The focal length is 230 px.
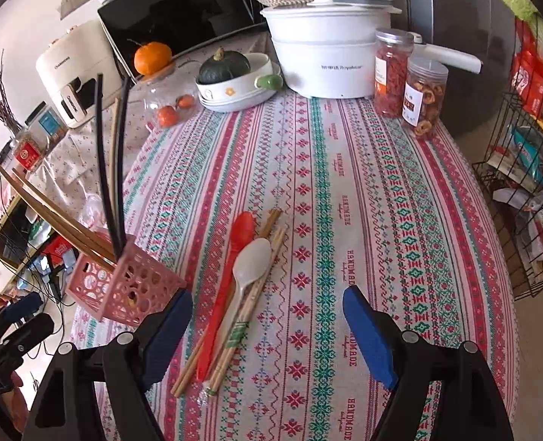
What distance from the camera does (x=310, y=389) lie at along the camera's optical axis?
15.6 centimetres

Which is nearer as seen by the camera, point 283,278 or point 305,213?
point 283,278

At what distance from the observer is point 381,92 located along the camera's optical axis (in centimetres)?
28.8

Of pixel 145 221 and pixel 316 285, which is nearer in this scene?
pixel 316 285

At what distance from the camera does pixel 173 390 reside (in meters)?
0.170

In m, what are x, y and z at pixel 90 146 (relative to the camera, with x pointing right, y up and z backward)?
(-0.517, 0.220, -0.495)

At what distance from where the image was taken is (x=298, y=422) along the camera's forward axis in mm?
139

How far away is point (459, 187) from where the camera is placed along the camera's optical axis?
22.1 centimetres

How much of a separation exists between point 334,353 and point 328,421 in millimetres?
64

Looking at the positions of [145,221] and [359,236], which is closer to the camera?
[359,236]

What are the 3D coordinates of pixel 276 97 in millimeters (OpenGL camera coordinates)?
(10, 238, -405)

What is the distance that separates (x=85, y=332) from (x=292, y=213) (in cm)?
33.8

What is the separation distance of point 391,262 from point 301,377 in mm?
135

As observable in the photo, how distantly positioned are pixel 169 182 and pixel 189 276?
16.8cm

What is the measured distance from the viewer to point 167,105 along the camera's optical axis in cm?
42.4

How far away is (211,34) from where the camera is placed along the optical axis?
0.427 meters

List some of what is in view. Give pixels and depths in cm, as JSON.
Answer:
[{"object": "green squash", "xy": [223, 67], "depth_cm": 34.1}, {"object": "red spoon", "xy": [231, 268], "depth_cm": 23.3}, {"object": "white spoon", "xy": [252, 264], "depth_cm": 21.9}, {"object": "white pot", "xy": [325, 57], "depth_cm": 28.2}]

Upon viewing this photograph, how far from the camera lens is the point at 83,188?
1.858 ft
